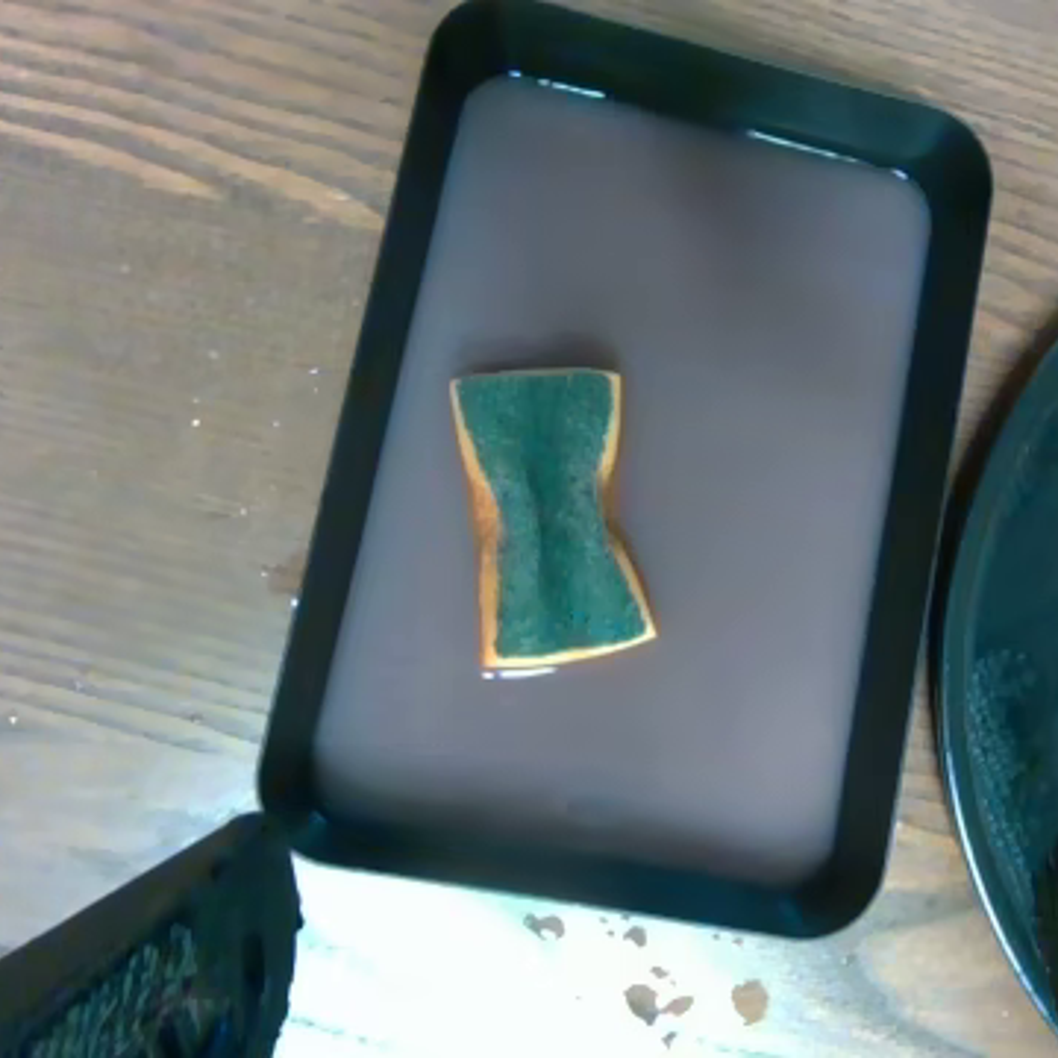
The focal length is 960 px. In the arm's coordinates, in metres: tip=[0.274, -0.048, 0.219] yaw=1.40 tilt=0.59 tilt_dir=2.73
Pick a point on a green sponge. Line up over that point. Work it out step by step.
Green sponge: pixel (551, 524)
Going straight down, the gripper lands at: (557, 708)
Error right in the image ~ -0.005 m
Error up in the image ~ 0.058 m
Image right, in the arm's axes = (cos(yaw), sin(yaw)) = (cos(1.40), sin(1.40)) = (0.170, 0.985)
Image up, in the arm's axes = (-sin(yaw), cos(yaw)) = (-0.985, 0.170)
Move = error right * image right + error up * image up = -0.005 * (0.170, 0.985) + 0.058 * (-0.985, 0.170) = (-0.058, 0.005) m
Goal = tip + move = (0.274, -0.048) + (-0.058, 0.005) = (0.216, -0.043) m
Length of the move = sqrt((-0.058)**2 + 0.005**2) = 0.058 m
Lined up before moving (within 0.02 m)? 0.058 >= 0.02, so no
